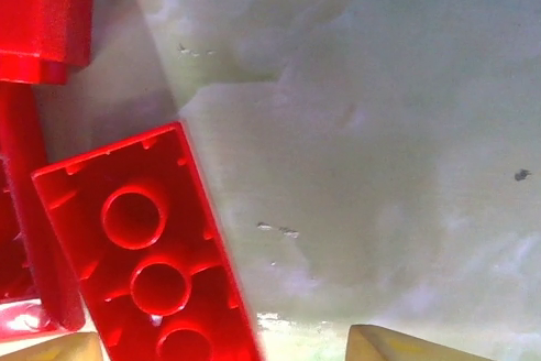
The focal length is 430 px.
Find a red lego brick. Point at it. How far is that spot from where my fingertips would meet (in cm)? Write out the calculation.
Where the fingertips would meet: at (224, 349), depth ≈ 9.3 cm
Red lego brick: at (127, 203), depth ≈ 9.2 cm
Forward = object depth − fingertip depth = 9.2 − 9.3 = -0.1 cm
Right of the fingertips ≈ -2.1 cm
Down from the fingertips ≈ -3.2 cm
Straight-line distance = √(forward² + right² + down²) = √((-0.1)² + (-2.1)² + (-3.2)²) = 3.8 cm
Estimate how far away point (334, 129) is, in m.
0.106
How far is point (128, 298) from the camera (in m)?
0.095
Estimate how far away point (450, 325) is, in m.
0.117
